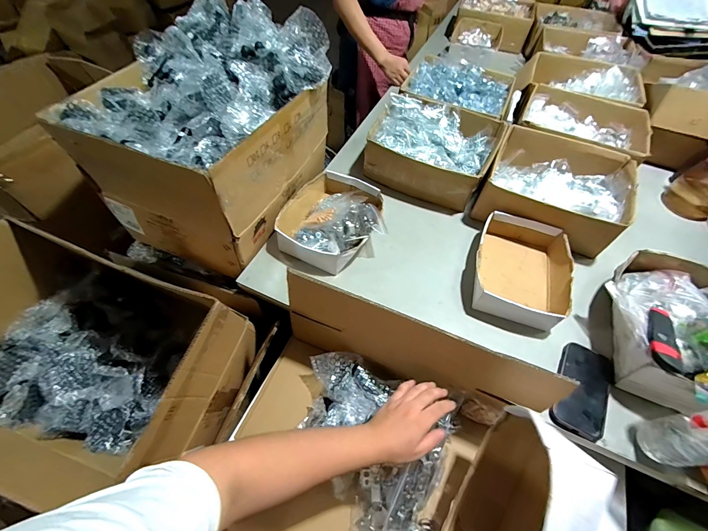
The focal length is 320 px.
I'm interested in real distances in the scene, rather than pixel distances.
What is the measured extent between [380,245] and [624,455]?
0.581 meters

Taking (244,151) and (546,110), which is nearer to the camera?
(244,151)

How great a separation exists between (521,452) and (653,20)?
1.568 meters

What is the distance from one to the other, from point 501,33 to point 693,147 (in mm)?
788

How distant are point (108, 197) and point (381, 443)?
774 millimetres

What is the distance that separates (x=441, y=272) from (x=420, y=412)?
340mm

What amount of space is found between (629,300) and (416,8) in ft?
4.141

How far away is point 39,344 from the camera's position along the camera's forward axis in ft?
2.263

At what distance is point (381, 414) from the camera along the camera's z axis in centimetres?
48.9

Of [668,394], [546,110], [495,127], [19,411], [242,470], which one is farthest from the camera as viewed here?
[546,110]

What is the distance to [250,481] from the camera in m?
0.334

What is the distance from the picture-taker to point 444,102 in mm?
908

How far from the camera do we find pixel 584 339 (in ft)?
2.095

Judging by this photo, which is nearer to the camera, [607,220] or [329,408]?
[329,408]

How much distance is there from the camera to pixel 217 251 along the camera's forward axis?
69.0 centimetres

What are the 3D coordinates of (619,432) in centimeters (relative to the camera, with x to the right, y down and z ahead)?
(45.5, 28.7, 54.2)

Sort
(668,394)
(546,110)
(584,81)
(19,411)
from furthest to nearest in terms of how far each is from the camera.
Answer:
(584,81) > (546,110) > (19,411) > (668,394)

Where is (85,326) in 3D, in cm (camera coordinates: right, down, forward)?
(-63.2, 14.4, 74.3)

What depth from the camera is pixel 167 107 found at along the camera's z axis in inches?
26.08

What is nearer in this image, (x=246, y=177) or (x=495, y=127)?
(x=246, y=177)

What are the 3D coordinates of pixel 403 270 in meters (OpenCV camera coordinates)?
(0.116, 0.012, 0.734)

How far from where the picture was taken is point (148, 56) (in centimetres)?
68.2

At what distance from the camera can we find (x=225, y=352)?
2.127 ft
